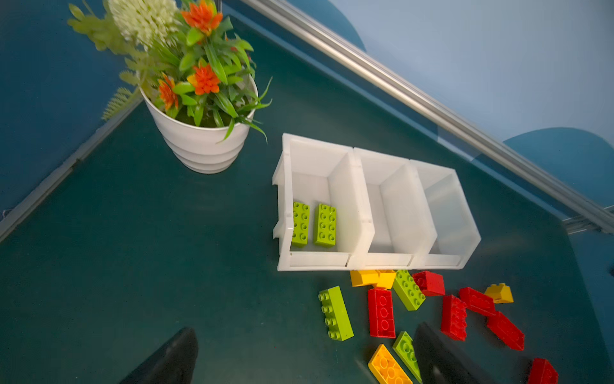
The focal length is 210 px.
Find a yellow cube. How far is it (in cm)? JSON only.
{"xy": [499, 292], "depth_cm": 42.0}
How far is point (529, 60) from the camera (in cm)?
42.5
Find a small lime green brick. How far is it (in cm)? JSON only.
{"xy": [325, 229], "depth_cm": 34.4}
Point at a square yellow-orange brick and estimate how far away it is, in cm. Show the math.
Pixel: (363, 277)
Edges: (351, 278), (379, 278)
Size in pixels = 379 - 351 = 28 px
Actual size ≈ 4.3 cm
Depth = focal length × actual size / size in pixels = 210 × 4.3 / 28 = 32.2 cm
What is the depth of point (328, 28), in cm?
44.6
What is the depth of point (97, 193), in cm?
27.2
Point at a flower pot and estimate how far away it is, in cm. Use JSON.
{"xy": [208, 155], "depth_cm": 27.6}
